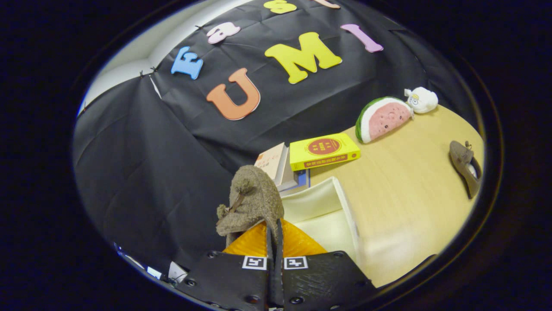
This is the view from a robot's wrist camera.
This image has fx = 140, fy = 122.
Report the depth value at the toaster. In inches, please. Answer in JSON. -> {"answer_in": null}
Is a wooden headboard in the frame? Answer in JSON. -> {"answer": false}
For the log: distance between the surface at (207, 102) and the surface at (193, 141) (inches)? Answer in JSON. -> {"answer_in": 13.0}
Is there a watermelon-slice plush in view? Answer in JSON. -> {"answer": true}
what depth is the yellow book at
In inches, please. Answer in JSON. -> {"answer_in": 20.2}
